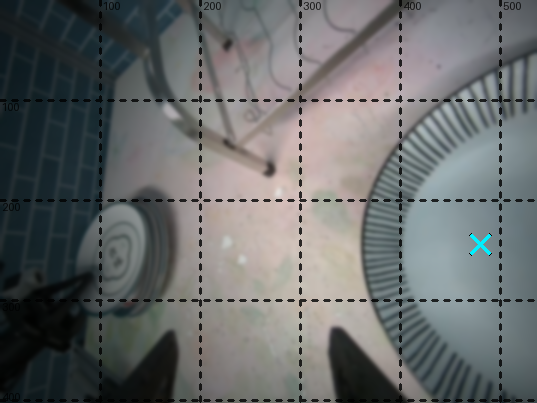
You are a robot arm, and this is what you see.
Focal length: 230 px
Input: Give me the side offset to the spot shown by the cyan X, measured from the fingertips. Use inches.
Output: right: 6.1
